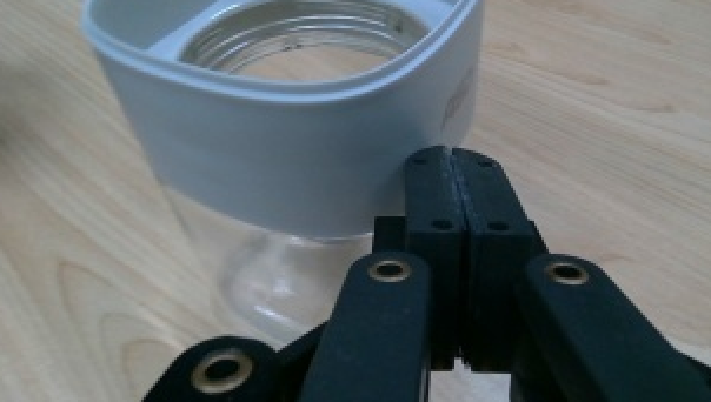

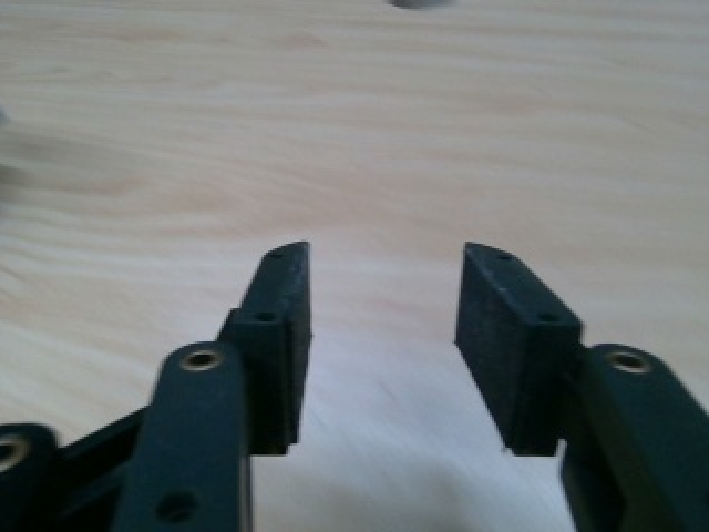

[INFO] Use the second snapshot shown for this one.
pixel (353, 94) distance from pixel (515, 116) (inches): 3.7
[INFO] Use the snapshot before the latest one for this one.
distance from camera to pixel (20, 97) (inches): 10.6
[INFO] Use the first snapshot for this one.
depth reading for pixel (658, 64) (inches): 10.0
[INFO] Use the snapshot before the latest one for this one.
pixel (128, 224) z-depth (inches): 8.3
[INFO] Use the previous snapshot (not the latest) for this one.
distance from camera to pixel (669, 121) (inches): 8.9
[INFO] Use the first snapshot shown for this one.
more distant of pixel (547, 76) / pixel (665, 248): pixel (547, 76)
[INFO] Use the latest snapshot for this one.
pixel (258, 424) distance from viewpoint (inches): 3.1
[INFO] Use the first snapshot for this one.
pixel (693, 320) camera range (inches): 6.5
